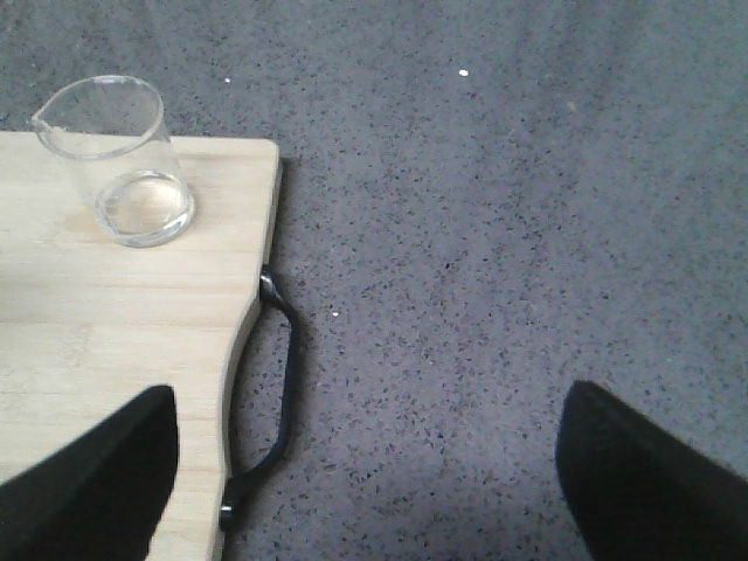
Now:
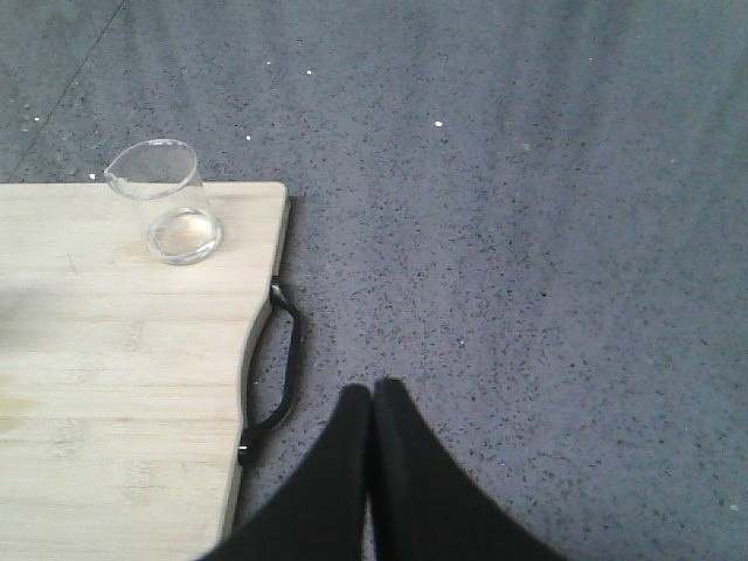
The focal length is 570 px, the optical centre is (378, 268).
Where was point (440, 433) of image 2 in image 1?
[484, 483]
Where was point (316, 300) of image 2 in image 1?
[318, 297]
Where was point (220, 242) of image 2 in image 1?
[193, 217]
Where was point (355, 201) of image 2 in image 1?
[365, 167]
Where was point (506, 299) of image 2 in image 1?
[559, 302]
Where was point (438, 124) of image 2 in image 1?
[464, 73]
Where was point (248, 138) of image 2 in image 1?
[227, 81]
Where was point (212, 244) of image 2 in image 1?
[183, 220]
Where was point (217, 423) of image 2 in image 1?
[191, 475]
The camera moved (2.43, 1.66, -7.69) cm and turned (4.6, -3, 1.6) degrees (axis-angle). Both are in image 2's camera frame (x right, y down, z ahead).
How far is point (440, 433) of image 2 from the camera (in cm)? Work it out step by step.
Match in image 1: (484, 483)
Lens distortion: small
With the camera's turn undone = (484, 483) rotated by (-4.6, 3, -1.6) degrees = (526, 536)
Parallax in y = 536 - 433 = 103 px
Pixels from centre = 536 - 268 = 268 px
Depth = (focal length × move down - pixels from centre × move ahead) / parallax = (570 × 1.66 - 268 × (-7.69)) / 103 = (946.2 - (-2060.92)) / 103 = 3007.12 / 103 = 29.2 cm
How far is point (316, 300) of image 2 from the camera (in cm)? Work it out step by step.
Match in image 1: (318, 297)
Lens distortion: small
With the camera's turn undone = (318, 297) rotated by (-4.6, 3, -1.6) degrees = (349, 344)
Parallax in y = 344 - 300 = 44 px
Pixels from centre = 344 - 268 = 76 px
Depth = (focal length × move down - pixels from centre × move ahead) / parallax = (570 × 1.66 - 76 × (-7.69)) / 44 = (946.2 - (-584.44)) / 44 = 1530.64 / 44 = 34.8 cm
